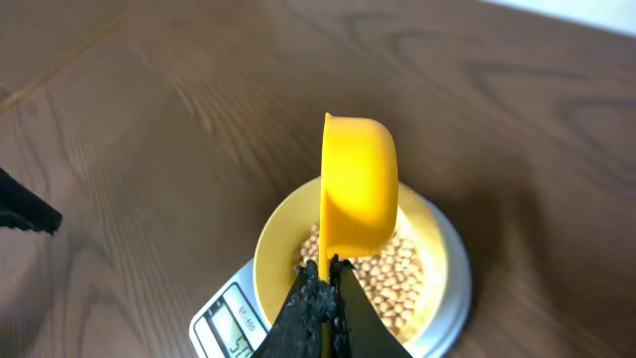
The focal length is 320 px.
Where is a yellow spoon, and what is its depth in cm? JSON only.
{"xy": [359, 190], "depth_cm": 10.6}
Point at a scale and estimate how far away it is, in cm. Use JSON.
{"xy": [231, 327], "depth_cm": 26.3}
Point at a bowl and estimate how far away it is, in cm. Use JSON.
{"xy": [294, 217], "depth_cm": 23.7}
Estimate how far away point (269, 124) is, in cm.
39.6
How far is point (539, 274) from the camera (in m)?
0.228
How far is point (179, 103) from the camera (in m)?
0.480
